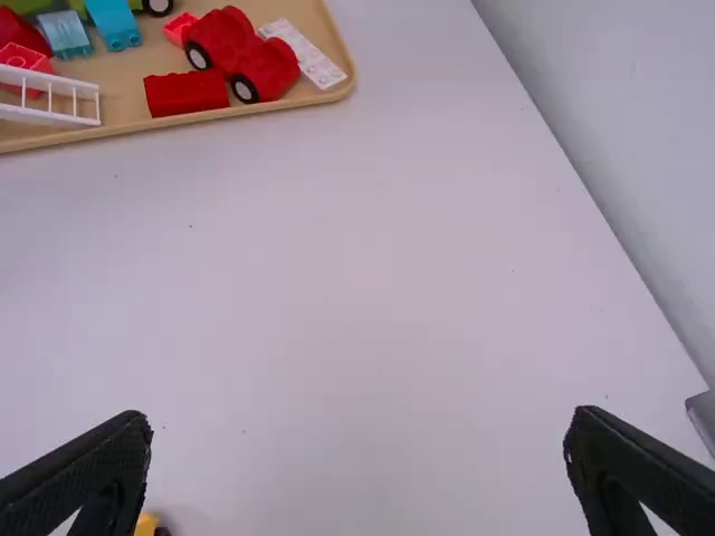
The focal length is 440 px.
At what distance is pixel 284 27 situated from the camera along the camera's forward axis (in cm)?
42.3

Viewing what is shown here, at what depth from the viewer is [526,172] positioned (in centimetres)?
40.5

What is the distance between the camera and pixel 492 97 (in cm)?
44.1

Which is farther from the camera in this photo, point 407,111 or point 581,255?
point 407,111

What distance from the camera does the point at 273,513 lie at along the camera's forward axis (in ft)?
0.85

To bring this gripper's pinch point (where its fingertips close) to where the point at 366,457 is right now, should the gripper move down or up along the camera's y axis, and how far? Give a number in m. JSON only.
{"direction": "down", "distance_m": 0.083}

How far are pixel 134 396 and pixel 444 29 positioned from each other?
46.4cm

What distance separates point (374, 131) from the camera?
15.68 inches

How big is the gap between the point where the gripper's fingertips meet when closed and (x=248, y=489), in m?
0.20

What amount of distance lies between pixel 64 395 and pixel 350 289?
0.646 feet

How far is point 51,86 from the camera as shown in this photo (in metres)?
0.34

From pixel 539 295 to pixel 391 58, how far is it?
278 millimetres

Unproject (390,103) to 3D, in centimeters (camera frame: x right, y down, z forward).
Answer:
(3.0, -16.2, 41.6)

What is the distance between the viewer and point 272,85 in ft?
1.23

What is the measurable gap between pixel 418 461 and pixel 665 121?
32.9cm

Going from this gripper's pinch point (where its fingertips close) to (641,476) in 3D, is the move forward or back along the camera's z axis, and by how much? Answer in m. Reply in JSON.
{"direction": "back", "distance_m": 0.024}

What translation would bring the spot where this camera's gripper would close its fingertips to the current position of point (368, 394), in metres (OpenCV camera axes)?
(0.006, 0.047, 0.202)

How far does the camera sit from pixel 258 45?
1.250 feet

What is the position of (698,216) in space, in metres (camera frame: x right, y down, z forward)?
(0.267, -0.045, 0.340)

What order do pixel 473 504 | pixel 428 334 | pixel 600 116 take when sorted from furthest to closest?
pixel 600 116
pixel 428 334
pixel 473 504

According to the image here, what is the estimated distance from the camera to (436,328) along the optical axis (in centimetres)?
32.4

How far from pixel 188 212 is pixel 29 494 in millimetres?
297

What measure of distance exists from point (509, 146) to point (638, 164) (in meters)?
0.11

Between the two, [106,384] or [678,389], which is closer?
[106,384]

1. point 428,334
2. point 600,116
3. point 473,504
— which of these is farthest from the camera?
point 600,116

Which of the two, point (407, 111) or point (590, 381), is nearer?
point (590, 381)

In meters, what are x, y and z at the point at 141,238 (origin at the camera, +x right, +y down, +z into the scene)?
(-0.161, -0.026, 0.322)
